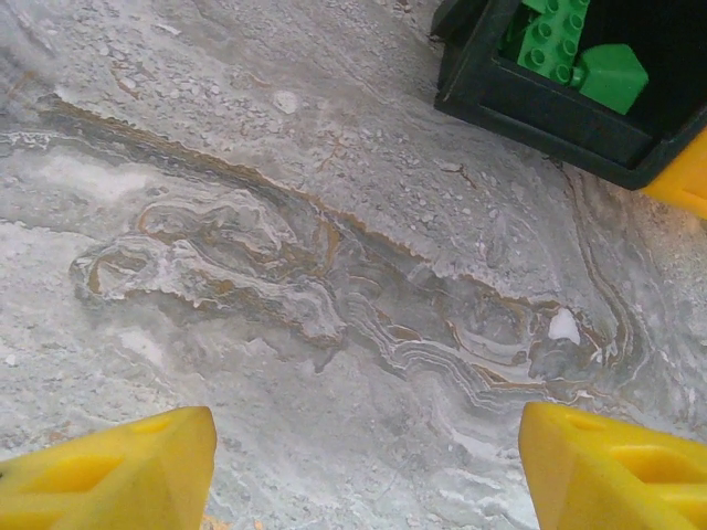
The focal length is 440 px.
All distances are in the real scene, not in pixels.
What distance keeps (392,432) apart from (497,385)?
0.06 m

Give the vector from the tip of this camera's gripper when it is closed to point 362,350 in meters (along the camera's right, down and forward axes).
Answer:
(0.000, 0.002, 0.096)

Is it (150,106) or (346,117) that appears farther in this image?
(346,117)

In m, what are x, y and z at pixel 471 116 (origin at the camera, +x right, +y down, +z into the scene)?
(0.049, -0.065, 0.188)

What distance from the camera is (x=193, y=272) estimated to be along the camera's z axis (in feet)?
0.55

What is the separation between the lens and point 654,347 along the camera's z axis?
25.0 centimetres

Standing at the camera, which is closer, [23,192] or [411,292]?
[23,192]

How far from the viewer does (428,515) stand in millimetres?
191

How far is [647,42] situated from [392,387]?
0.22 m

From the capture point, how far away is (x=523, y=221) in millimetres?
227

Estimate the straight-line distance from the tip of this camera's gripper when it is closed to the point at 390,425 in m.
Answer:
0.10

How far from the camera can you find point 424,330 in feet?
0.66

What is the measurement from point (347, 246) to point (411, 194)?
0.04 m

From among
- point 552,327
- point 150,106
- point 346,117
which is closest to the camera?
point 150,106

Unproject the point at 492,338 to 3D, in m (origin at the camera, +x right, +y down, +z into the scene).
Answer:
(0.065, 0.036, 0.212)

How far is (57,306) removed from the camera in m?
0.15

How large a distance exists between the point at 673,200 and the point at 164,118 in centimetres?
24.7

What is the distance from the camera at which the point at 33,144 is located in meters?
0.15

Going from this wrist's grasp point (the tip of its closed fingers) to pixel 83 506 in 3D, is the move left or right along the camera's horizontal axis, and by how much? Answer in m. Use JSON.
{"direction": "left", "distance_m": 0.037}

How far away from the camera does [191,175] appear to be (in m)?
0.17

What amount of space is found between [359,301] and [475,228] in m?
0.07

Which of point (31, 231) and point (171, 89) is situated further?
point (171, 89)

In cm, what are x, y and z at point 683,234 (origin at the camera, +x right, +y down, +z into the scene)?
(20.4, -2.0, 27.0)

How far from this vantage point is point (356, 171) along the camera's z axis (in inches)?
7.75

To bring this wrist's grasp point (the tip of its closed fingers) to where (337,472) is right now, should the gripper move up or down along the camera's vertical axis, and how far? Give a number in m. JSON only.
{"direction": "down", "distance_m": 0.051}

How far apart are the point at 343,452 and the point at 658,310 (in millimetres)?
206

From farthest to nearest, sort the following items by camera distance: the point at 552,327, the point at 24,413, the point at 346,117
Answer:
the point at 552,327 → the point at 346,117 → the point at 24,413
